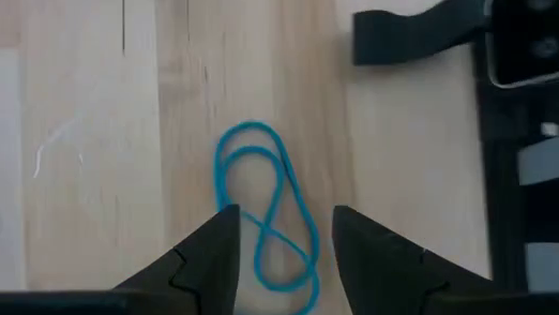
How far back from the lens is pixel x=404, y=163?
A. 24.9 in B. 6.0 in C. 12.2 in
B
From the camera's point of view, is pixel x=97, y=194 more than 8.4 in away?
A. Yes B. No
B
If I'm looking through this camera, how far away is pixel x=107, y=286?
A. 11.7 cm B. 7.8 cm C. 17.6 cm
A
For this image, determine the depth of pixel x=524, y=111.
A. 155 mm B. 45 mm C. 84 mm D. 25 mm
A
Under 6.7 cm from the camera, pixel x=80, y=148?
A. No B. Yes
A
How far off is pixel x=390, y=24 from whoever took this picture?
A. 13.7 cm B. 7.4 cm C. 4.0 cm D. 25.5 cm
A
